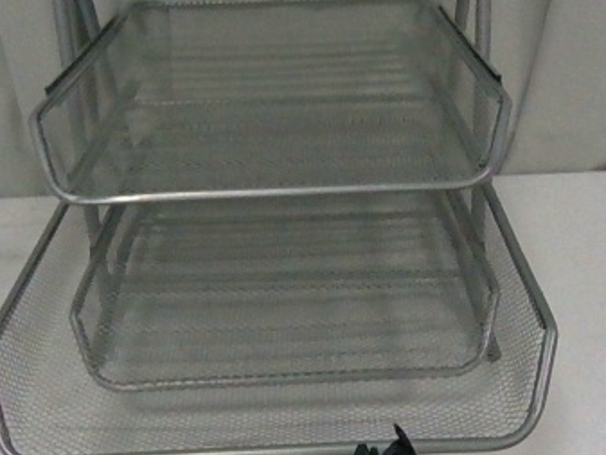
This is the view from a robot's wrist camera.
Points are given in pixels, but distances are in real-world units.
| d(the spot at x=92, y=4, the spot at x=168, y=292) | 0.26m |
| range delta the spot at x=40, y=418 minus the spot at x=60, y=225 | -0.15m |
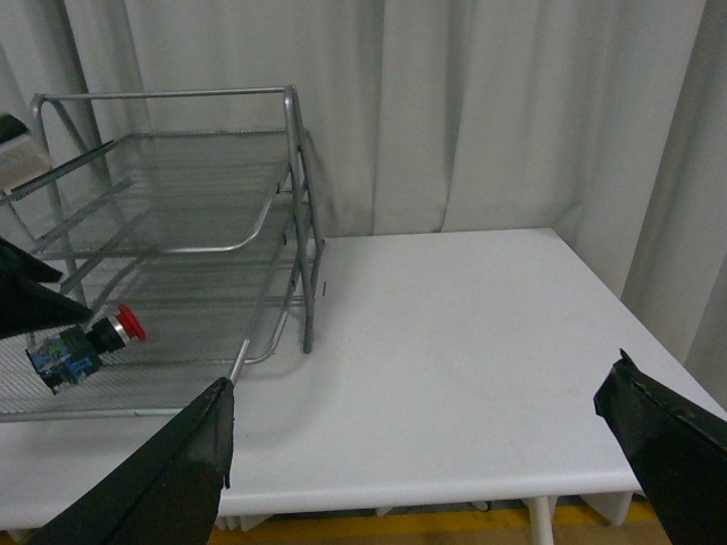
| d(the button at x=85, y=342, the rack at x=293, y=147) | 0.28m |
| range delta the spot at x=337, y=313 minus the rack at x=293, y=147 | 0.09m |
